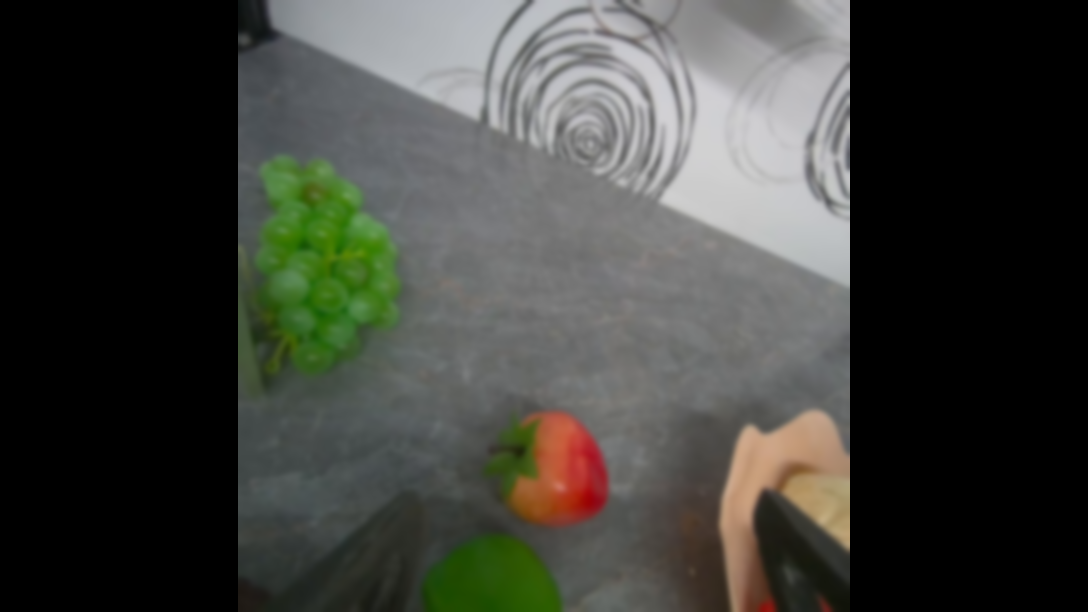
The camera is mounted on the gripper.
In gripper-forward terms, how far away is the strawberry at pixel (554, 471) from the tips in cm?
7.1 centimetres in the pointing direction.

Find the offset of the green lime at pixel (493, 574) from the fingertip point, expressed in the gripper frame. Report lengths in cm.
4.4 centimetres left, 8.3 centimetres down and 2.9 centimetres forward to reach the green lime at pixel (493, 574).

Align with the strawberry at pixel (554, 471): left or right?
Going by the photo, left.

